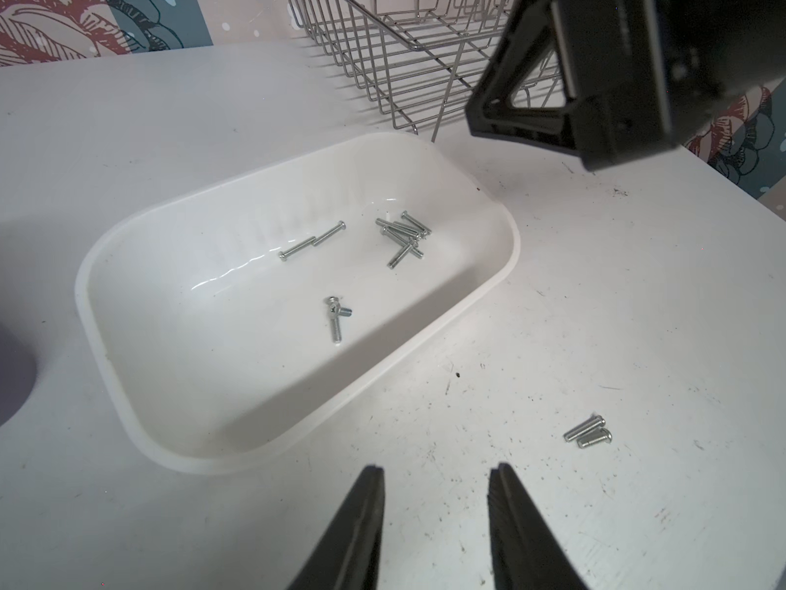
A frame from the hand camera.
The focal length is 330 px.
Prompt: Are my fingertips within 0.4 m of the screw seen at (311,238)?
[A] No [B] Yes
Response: B

